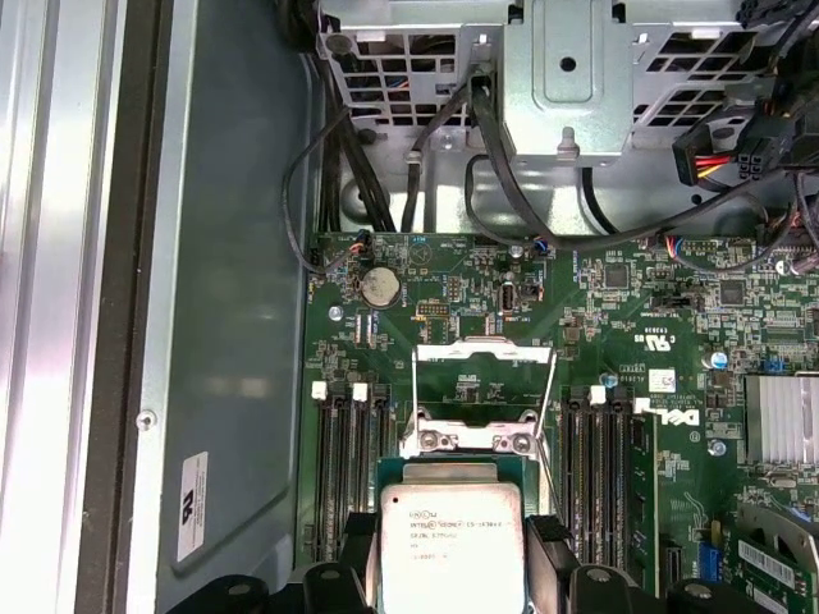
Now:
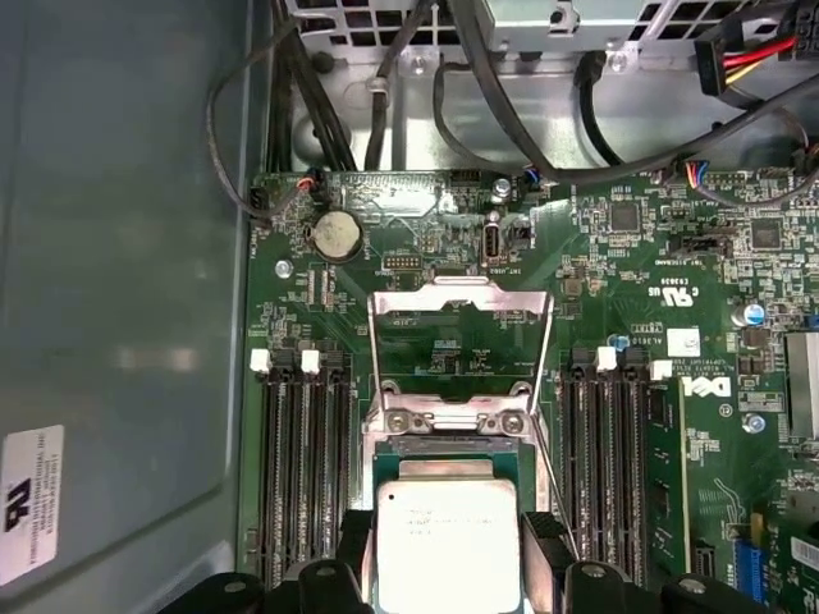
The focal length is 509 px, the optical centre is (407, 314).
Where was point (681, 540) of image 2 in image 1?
[652, 541]
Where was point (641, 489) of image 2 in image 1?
[624, 499]
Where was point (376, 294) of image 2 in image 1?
[419, 346]
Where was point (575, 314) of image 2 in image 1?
[574, 355]
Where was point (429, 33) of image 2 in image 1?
[458, 119]
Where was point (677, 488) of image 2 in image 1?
[650, 500]
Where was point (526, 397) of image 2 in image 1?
[533, 423]
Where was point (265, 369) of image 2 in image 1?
[323, 397]
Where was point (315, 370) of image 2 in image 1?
[363, 399]
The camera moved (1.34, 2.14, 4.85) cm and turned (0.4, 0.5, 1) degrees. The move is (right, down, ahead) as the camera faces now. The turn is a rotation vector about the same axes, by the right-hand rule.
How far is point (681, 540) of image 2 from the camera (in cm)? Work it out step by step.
Same point in image 1: (652, 541)
Lens distortion: small
Corrected for the turn = (652, 541) rotated by (-0.4, -0.5, -1) degrees = (651, 540)
Shift in x = 651 - 681 = -30 px
Pixels from centre = 651 - 407 = 244 px
Depth = (focal length * move right - pixels from centre * move ahead) / shift = (509 * 1.34 - 244 * 4.85) / (-30) = (682.06 - 1183.4) / (-30) = -501.34 / (-30) = 16.7 cm
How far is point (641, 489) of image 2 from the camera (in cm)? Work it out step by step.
Same point in image 1: (624, 499)
Lens distortion: small
Corrected for the turn = (624, 499) rotated by (-0.4, -0.5, -1) degrees = (623, 499)
Shift in x = 623 - 641 = -18 px
Pixels from centre = 623 - 407 = 216 px
Depth = (focal length * move right - pixels from centre * move ahead) / shift = (509 * 1.34 - 216 * 4.85) / (-18) = (682.06 - 1047.6) / (-18) = -365.54 / (-18) = 20.3 cm
